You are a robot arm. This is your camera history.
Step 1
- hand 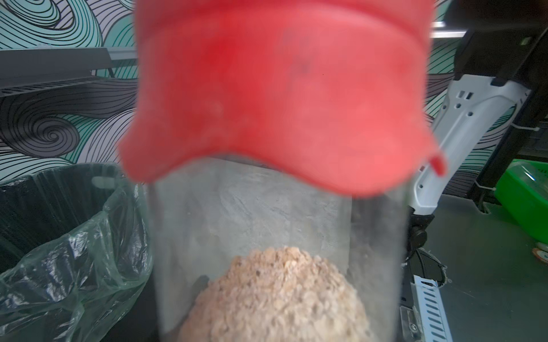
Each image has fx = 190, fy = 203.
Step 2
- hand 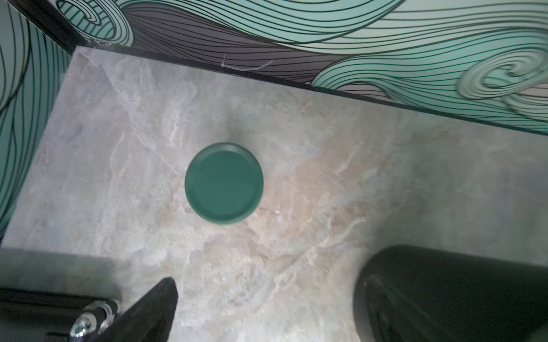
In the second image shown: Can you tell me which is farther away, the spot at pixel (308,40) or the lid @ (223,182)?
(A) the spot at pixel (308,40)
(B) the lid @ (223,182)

(A) the spot at pixel (308,40)

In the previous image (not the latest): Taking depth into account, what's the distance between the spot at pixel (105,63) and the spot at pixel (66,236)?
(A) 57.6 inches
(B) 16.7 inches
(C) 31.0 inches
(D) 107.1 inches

(B) 16.7 inches

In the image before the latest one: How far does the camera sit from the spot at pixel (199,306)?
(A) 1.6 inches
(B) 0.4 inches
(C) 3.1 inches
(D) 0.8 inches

(C) 3.1 inches

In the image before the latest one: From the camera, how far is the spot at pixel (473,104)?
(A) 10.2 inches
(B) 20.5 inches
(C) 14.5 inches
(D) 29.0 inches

(A) 10.2 inches

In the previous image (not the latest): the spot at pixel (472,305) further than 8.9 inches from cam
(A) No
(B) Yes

(B) Yes

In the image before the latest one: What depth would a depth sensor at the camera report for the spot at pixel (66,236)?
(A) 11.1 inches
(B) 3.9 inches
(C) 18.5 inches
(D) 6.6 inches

(D) 6.6 inches

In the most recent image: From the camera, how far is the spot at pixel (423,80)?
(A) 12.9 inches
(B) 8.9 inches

(A) 12.9 inches

